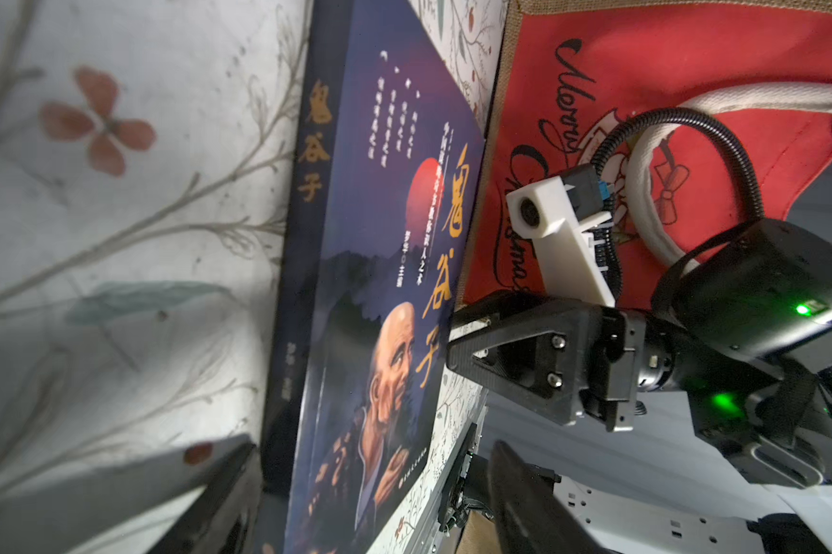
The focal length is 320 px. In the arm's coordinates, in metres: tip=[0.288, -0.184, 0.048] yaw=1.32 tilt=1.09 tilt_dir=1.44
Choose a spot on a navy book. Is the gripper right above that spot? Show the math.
Navy book: at (388, 159)
Spot straight below the gripper: (320, 432)
Offset right in the picture ~ 0.043 m
Offset up in the picture ~ 0.076 m
Picture right, in the arm's axes = (cos(yaw), sin(yaw)) = (cos(1.32), sin(1.32)) = (0.248, 0.969)
Picture up, in the arm's axes = (-sin(yaw), cos(yaw)) = (-0.969, 0.248)
Move = offset right * picture right + offset up * picture up = 0.043 * (0.248, 0.969) + 0.076 * (-0.969, 0.248) = (-0.063, 0.061) m
Target = tip + move = (0.288, -0.184) + (-0.063, 0.061) = (0.225, -0.123) m
Length of the move = sqrt((-0.063)**2 + 0.061**2) = 0.088 m
Lined up (within 0.02 m)? 0.088 >= 0.02, so no
